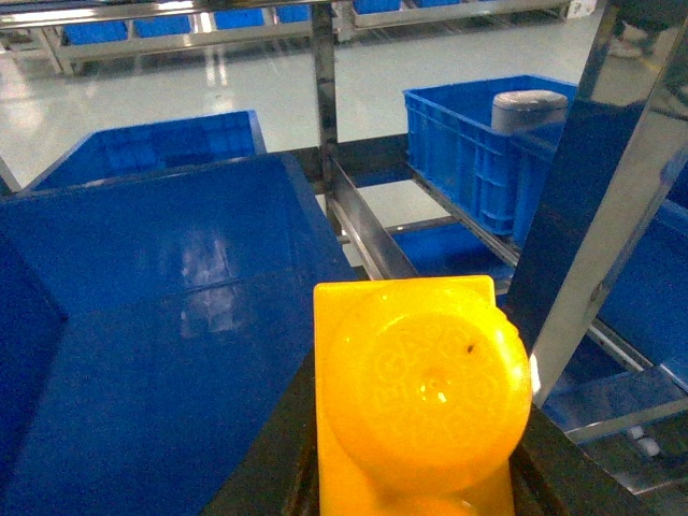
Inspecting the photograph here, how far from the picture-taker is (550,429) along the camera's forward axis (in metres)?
0.07

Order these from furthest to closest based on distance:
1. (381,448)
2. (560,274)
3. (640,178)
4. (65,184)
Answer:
(65,184), (560,274), (640,178), (381,448)

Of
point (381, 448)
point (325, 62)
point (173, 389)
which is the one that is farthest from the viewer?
point (325, 62)

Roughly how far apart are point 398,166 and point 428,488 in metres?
1.02

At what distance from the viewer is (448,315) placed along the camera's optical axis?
65 millimetres

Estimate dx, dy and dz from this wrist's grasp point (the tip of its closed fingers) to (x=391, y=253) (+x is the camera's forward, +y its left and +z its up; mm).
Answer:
(527, -49, 44)

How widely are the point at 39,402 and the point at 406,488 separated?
534 mm

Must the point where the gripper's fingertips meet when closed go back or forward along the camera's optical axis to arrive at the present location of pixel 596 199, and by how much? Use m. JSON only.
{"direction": "forward", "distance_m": 0.091}

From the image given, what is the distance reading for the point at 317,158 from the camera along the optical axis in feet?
3.26

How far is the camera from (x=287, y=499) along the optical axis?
0.06 m

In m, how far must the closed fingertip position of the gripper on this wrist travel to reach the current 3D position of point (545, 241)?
0.17

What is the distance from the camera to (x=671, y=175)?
7.35 inches

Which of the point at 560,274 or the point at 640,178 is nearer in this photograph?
the point at 640,178

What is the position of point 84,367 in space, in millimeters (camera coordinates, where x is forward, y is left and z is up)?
(494, 307, -114)

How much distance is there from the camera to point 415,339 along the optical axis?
0.207 ft

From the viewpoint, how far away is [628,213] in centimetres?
19.7

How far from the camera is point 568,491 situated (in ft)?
0.20

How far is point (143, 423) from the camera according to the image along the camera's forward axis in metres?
0.43

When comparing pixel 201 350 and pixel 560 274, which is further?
pixel 201 350

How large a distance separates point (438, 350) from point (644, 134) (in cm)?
16.0

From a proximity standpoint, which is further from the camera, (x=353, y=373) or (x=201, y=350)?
(x=201, y=350)

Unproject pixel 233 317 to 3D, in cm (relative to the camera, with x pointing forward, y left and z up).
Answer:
(54.3, 14.8, -6.2)

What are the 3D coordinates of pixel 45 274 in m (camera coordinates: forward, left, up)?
(0.523, 0.373, -0.008)

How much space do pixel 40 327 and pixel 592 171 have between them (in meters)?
0.58

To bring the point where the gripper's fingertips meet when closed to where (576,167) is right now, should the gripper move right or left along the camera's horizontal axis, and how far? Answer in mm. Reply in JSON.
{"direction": "right", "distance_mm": 94}

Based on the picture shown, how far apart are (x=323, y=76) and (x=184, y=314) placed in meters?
0.58

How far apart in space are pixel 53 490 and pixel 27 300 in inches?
8.79
